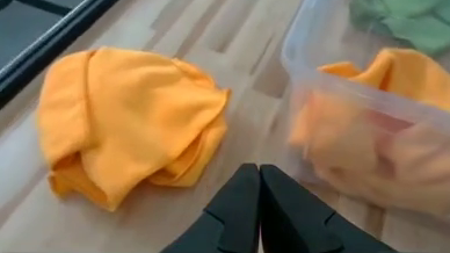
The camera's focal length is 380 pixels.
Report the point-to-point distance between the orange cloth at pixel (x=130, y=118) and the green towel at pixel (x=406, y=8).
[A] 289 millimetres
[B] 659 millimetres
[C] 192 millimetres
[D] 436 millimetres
A
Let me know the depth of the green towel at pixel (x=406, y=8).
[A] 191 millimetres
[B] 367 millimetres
B
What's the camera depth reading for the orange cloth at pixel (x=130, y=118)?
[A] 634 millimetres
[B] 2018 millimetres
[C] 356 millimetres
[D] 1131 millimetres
C
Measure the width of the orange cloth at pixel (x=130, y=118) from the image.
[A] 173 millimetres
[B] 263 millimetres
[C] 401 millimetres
A
